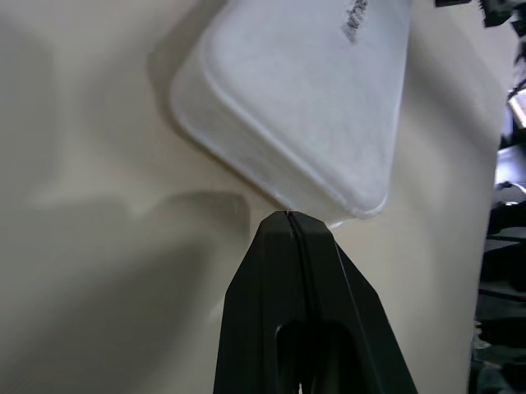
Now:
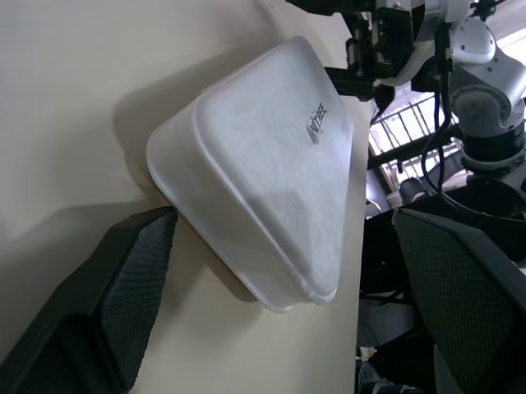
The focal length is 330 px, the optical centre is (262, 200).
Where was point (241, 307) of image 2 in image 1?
hidden
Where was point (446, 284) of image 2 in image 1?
on the gripper
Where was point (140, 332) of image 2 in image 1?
on the gripper
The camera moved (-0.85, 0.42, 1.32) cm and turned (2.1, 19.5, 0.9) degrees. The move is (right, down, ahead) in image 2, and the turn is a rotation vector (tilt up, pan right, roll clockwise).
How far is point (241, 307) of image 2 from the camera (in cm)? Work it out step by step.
Same point in image 1: hidden, so can't triangulate
Depth by eye: about 12.7 cm
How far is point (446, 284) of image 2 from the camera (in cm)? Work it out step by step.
Same point in image 1: it moves with the camera, so can't triangulate
Depth by eye: about 7.5 cm
